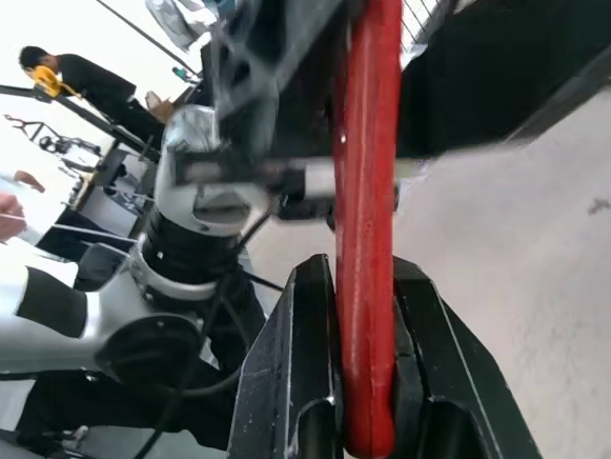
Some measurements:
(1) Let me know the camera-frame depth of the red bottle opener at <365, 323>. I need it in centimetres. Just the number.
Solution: 6.0
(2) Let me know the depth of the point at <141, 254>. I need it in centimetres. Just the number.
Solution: 27.7
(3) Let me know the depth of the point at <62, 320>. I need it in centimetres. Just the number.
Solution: 26.6
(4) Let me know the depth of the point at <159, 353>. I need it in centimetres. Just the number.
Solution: 28.8
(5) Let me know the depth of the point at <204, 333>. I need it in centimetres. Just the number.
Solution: 29.8
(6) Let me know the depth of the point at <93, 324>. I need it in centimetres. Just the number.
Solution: 27.6
